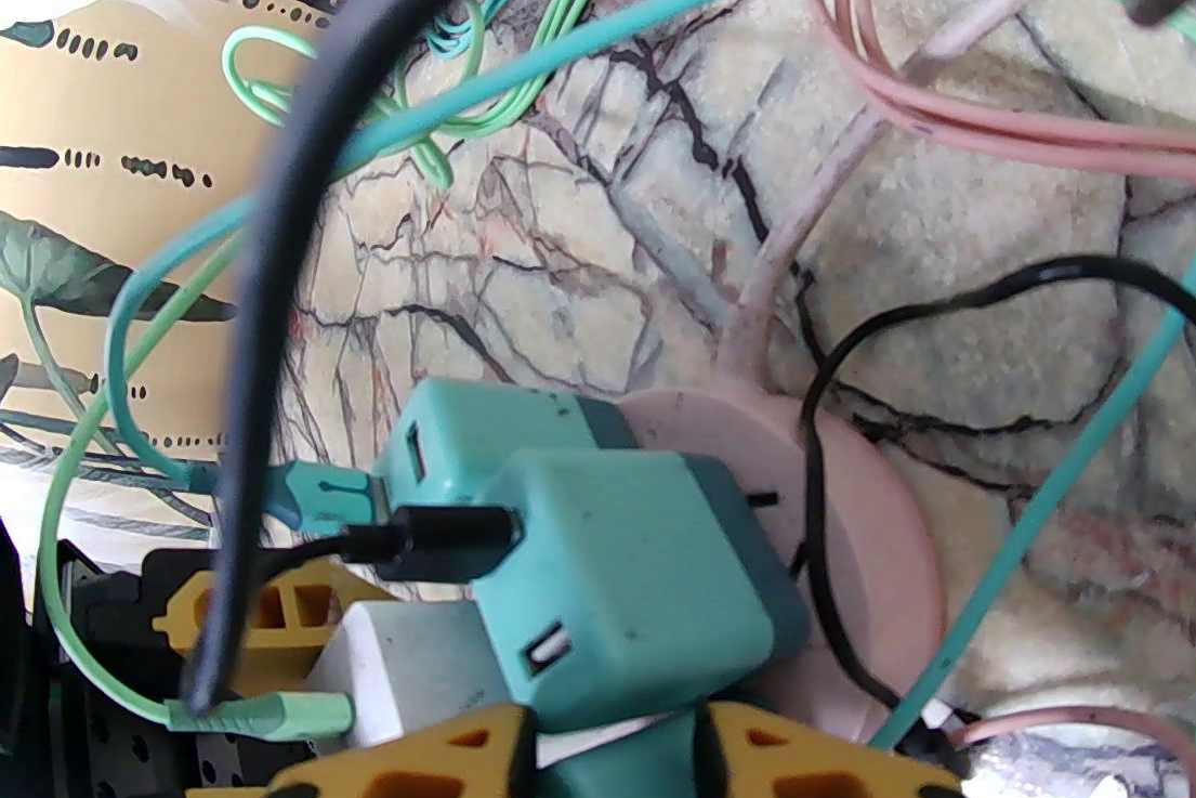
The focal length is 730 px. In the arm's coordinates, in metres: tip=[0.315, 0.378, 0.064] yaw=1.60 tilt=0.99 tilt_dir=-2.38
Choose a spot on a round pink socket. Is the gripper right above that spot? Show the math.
Round pink socket: pixel (882, 559)
Where the gripper would land: (640, 679)
Offset right in the image: about 0.012 m
Offset up in the image: about 0.011 m
Image right, in the arm's axes = (cos(yaw), sin(yaw)) = (cos(1.60), sin(1.60)) = (-0.029, 1.000)
Image up, in the arm's axes = (-sin(yaw), cos(yaw)) = (-1.000, -0.029)
Move = offset right * image right + offset up * image up = 0.012 * (-0.029, 1.000) + 0.011 * (-1.000, -0.029) = (-0.011, 0.012) m
Target = tip + move = (0.315, 0.378) + (-0.011, 0.012) = (0.304, 0.390) m
Length of the move = sqrt((-0.011)^2 + 0.012^2) = 0.016 m
Lined up (within 0.02 m)? 0.016 < 0.02, so yes
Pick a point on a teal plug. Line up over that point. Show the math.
Teal plug: pixel (455, 435)
Where the gripper would land: (640, 679)
Offset right in the image: about -0.040 m
Offset up in the image: about 0.034 m
Image right, in the arm's axes = (cos(yaw), sin(yaw)) = (cos(1.60), sin(1.60)) = (-0.029, 1.000)
Image up, in the arm's axes = (-sin(yaw), cos(yaw)) = (-1.000, -0.029)
Move = offset right * image right + offset up * image up = -0.040 * (-0.029, 1.000) + 0.034 * (-1.000, -0.029) = (-0.033, -0.041) m
Target = tip + move = (0.315, 0.378) + (-0.033, -0.041) = (0.282, 0.337) m
Length of the move = sqrt((-0.033)^2 + (-0.041)^2) = 0.053 m
Lined up before the move (within 0.02 m)? 0.053 >= 0.02, so no
